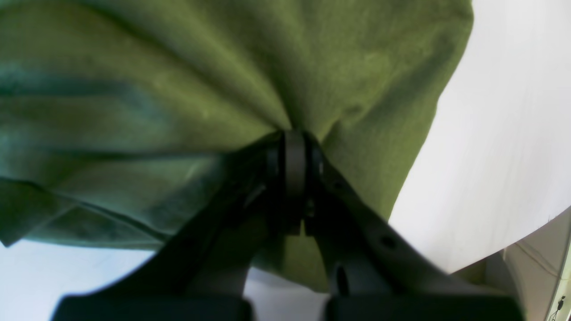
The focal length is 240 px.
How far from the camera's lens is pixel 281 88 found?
111 millimetres

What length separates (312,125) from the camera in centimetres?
12.0

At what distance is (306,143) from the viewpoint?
9.9 cm

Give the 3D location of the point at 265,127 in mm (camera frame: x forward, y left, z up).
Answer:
(114, 12, 17)

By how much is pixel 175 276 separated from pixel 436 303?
0.168 feet

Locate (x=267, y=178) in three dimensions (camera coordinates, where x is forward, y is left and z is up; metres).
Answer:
(0.090, 0.008, -0.006)

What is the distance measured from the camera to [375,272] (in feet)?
0.195

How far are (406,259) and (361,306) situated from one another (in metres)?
0.024

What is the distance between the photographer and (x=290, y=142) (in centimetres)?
9.6

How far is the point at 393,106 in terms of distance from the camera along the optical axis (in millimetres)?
132

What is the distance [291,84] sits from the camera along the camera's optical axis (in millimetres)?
111

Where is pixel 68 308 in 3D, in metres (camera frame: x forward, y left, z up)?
(0.039, 0.037, -0.024)

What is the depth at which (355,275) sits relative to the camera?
0.227ft

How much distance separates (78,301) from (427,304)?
0.058 meters

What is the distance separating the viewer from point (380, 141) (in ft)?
0.441

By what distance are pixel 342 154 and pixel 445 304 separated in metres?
0.096
